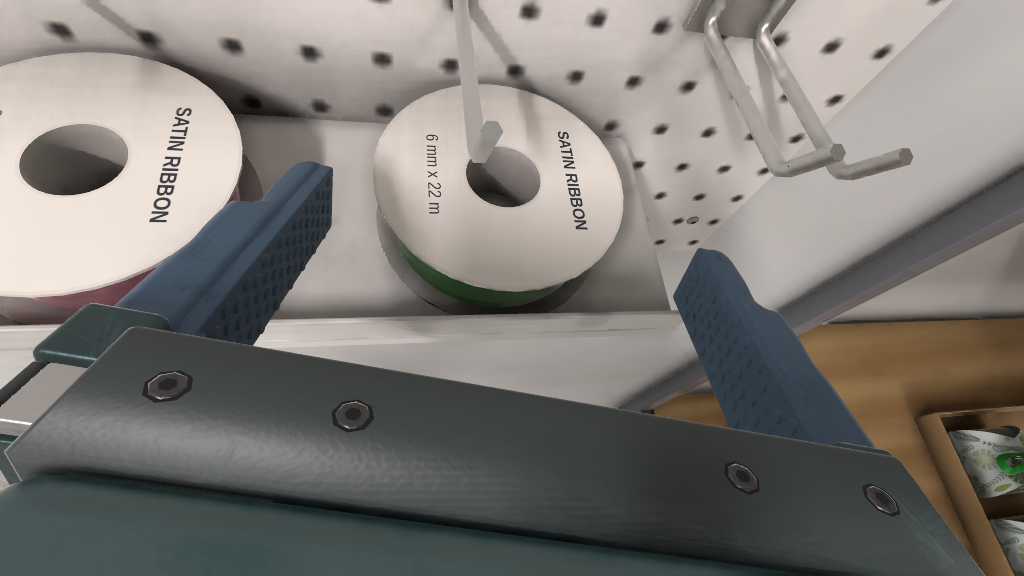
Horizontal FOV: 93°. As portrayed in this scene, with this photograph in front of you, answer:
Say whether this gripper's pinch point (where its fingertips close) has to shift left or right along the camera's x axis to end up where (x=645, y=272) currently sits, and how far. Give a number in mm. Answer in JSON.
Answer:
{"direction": "right", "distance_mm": 54}

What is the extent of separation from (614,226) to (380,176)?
8.2 cm

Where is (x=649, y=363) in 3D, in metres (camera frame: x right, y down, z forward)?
(0.199, 0.109, 0.711)

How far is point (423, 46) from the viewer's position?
0.591 feet

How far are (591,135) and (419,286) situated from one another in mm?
89

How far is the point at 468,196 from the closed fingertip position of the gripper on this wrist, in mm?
27

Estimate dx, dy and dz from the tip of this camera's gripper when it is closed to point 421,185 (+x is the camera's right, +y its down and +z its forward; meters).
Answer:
(-0.032, -0.019, 0.014)

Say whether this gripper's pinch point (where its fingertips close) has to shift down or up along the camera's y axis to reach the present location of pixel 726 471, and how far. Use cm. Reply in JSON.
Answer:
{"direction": "down", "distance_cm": 4.0}

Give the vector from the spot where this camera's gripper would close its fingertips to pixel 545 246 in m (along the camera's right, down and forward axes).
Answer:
(0.010, 0.002, 0.013)

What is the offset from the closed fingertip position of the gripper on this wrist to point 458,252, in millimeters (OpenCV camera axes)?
(-19, 4, 6)

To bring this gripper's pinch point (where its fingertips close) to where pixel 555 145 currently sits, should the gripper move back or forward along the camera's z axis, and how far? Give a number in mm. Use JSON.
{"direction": "forward", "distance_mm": 34}

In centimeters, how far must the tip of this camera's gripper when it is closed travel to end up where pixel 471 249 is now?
1.6

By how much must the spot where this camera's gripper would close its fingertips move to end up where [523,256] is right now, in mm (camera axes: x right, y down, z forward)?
(2, 6, 10)

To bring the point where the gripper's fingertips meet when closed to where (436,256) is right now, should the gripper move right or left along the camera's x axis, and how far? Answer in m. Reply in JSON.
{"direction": "left", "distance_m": 0.025}

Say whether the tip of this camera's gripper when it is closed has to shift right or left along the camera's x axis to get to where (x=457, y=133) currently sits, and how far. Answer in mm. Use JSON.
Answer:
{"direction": "left", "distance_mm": 21}

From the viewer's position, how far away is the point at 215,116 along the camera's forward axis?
16.2 cm

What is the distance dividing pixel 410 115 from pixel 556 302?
0.286 feet

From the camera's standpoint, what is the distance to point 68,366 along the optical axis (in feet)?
0.218

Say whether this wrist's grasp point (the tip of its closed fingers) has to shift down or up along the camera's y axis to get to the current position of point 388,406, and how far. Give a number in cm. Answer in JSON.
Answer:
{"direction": "down", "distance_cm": 3.0}

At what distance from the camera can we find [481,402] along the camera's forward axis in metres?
0.065
